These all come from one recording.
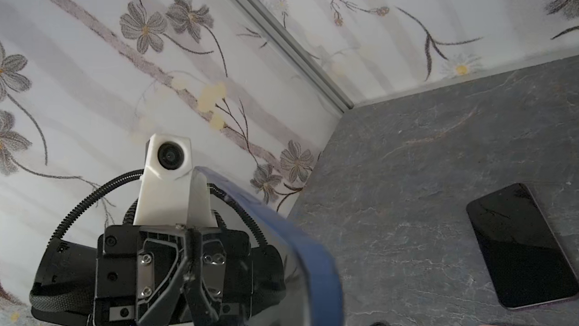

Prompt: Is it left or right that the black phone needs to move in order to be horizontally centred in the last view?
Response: left

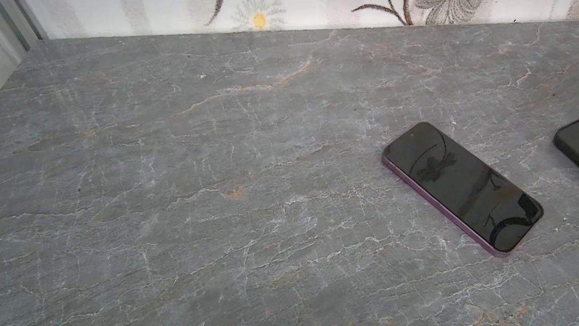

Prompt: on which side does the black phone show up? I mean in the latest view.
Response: right

